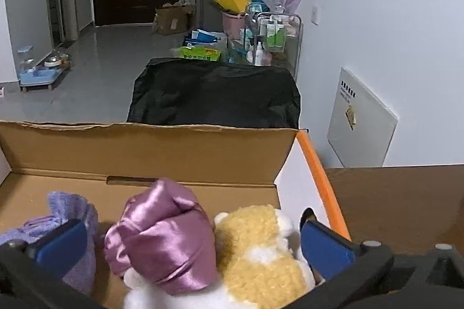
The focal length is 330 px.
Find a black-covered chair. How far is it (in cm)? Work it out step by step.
Pixel: (217, 90)
Opposite edges: (133, 90), (300, 95)
Apparent size = sqrt((300 - 133)**2 + (95 - 90)**2) = 167 px
Real size ~ 49.2 cm
Distance = focal length * real size / apparent size = 330 * 49.2 / 167 = 97.2 cm
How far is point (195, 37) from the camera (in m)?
2.557
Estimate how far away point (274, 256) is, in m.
0.189
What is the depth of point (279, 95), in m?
0.936
